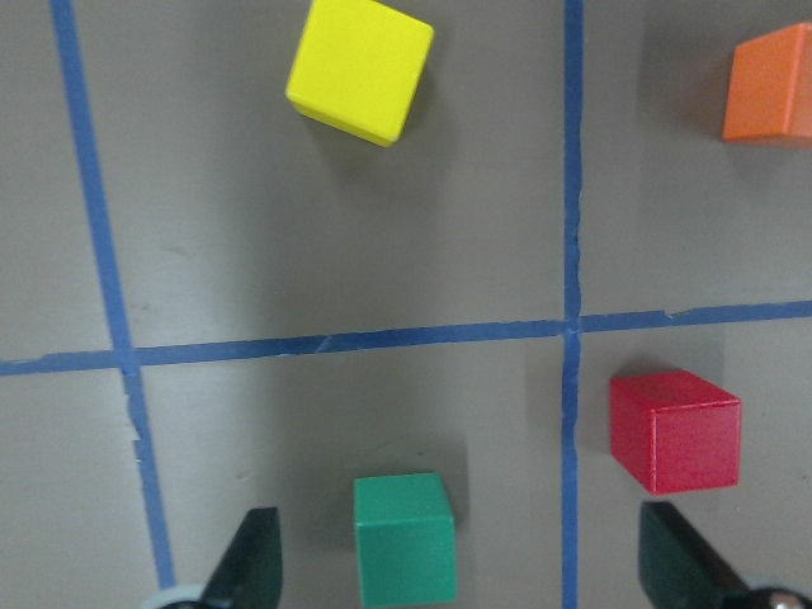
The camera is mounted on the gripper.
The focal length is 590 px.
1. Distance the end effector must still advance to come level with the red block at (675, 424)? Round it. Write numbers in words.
fourteen centimetres
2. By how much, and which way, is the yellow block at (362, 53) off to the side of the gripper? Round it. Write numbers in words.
three centimetres to the left
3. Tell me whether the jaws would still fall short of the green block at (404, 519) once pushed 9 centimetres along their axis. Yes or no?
yes
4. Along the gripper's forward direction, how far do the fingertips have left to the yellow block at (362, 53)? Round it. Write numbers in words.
ten centimetres
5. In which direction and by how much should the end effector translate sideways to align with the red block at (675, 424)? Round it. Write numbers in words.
twelve centimetres to the right
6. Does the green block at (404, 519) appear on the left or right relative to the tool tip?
left
